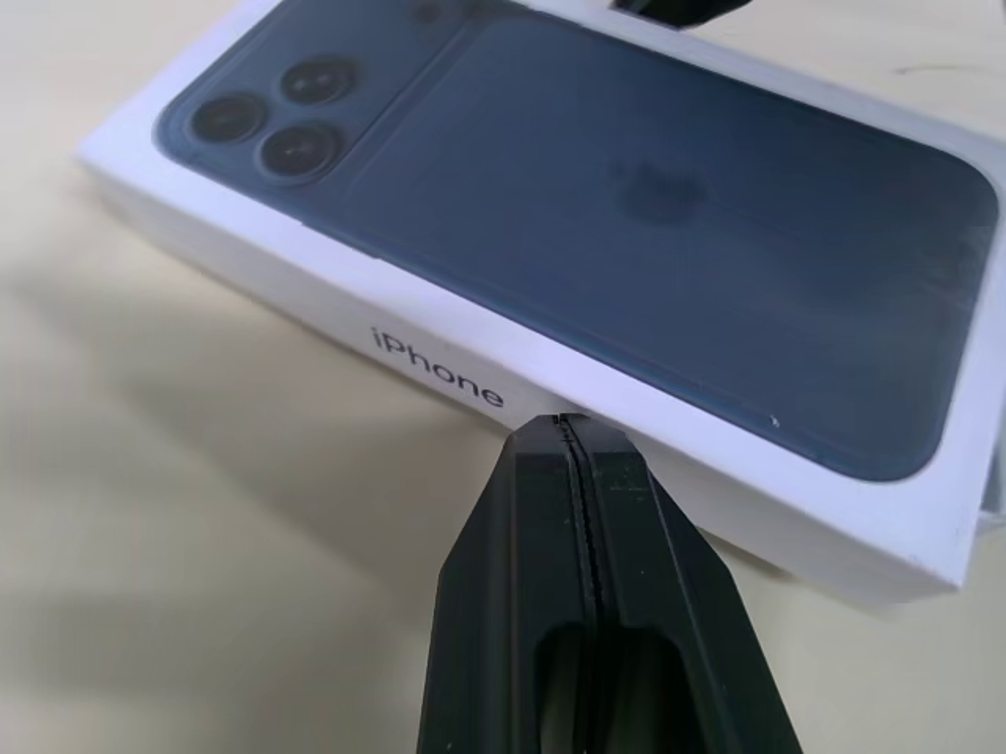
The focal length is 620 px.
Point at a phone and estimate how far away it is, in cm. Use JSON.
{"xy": [554, 179], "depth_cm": 10.9}
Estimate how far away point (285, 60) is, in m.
0.12
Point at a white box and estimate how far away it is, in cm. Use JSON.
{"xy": [882, 542], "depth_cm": 8.2}
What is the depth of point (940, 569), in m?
0.08
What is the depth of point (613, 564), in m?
0.06
